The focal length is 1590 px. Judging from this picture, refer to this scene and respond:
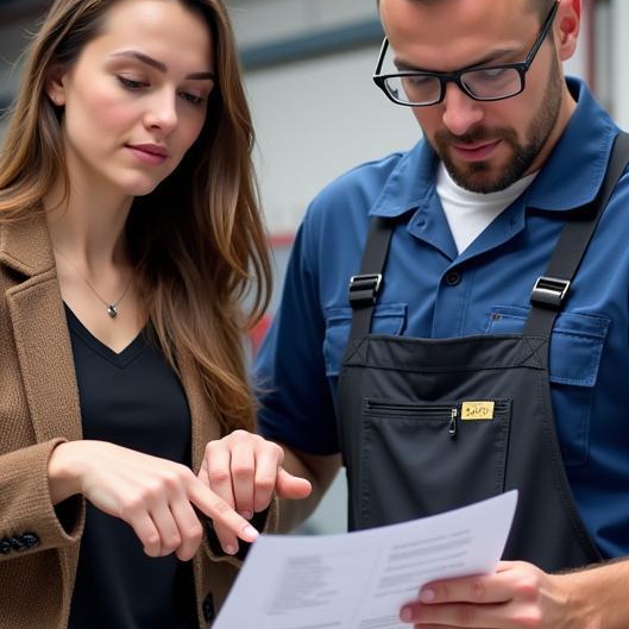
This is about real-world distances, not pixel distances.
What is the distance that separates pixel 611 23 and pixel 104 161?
276 inches

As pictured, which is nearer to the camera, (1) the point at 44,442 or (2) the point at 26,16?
(1) the point at 44,442

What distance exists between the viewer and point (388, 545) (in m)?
1.27

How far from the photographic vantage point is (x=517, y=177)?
1673mm

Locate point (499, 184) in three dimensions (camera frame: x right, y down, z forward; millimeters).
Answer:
(195, -136, 1671)

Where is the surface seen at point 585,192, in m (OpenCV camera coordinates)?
(0.28, -0.13, 1.63)

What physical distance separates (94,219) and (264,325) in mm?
2601

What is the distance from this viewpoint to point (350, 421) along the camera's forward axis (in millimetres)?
1717

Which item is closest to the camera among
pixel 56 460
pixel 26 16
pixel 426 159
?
pixel 56 460

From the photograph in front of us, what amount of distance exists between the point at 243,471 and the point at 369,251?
32 centimetres

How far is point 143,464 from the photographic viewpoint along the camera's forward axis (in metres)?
1.48

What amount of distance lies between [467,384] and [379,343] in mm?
125

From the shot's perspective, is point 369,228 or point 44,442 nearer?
point 44,442

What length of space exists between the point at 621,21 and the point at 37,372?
22.7 feet

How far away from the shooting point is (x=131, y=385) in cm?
174

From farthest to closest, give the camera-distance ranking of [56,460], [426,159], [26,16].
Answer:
[26,16]
[426,159]
[56,460]

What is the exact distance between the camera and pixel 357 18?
33.7 feet

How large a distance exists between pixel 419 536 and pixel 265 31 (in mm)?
10091

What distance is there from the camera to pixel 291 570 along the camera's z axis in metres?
1.25

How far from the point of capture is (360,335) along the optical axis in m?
1.73

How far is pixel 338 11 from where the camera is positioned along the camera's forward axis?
10.4 metres

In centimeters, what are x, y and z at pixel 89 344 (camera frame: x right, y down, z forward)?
(-24, 3, 173)

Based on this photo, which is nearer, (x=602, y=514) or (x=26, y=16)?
(x=602, y=514)
